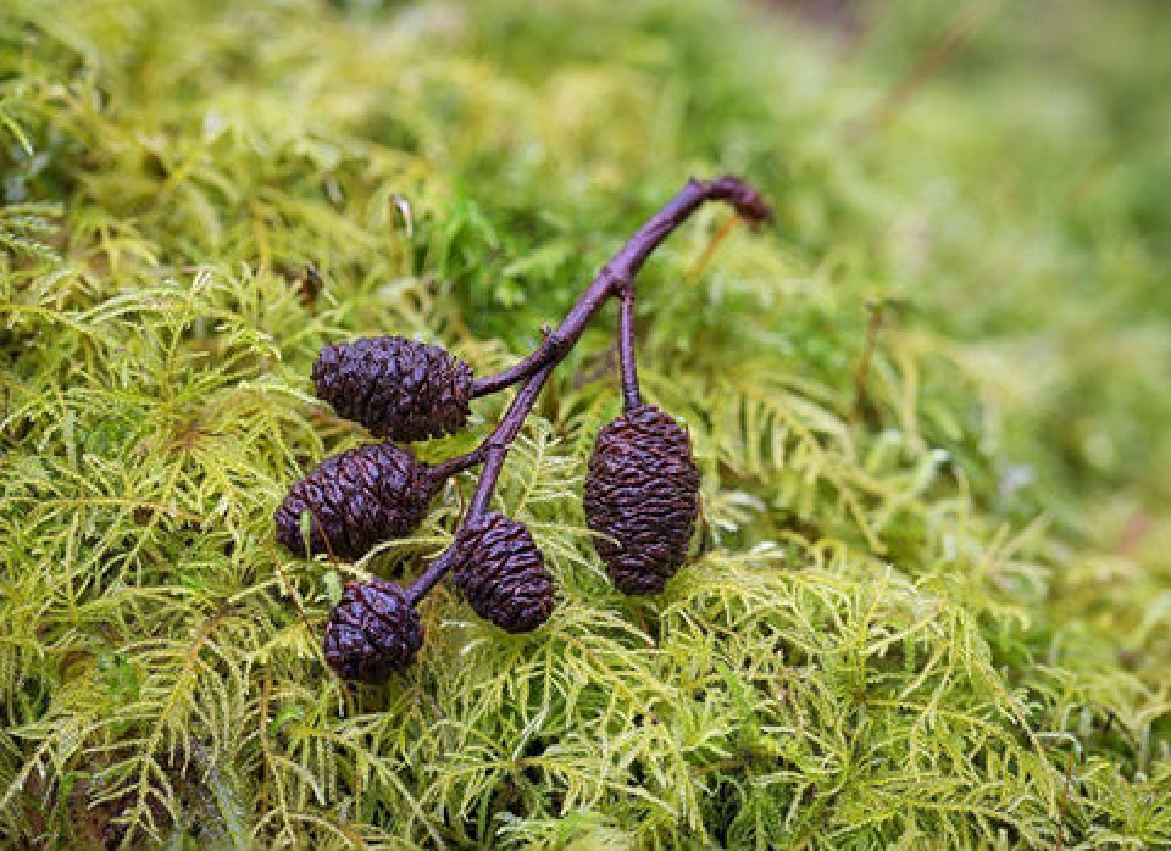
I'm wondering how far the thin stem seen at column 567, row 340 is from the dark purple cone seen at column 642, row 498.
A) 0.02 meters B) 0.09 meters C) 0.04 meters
A)
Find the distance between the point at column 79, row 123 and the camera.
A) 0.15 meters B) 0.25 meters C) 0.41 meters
A)
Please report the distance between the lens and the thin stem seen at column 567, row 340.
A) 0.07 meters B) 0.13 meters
B)
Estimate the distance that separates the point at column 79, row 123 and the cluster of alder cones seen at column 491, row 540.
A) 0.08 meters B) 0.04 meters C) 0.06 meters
A)
